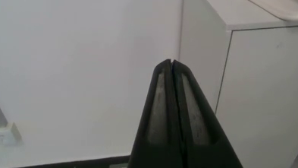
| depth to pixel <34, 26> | 569 mm. |
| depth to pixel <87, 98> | 726 mm. |
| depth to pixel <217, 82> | 392 mm. |
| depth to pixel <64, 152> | 872 mm. |
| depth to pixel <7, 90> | 674 mm. |
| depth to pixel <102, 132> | 826 mm. |
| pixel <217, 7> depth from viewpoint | 373 mm. |
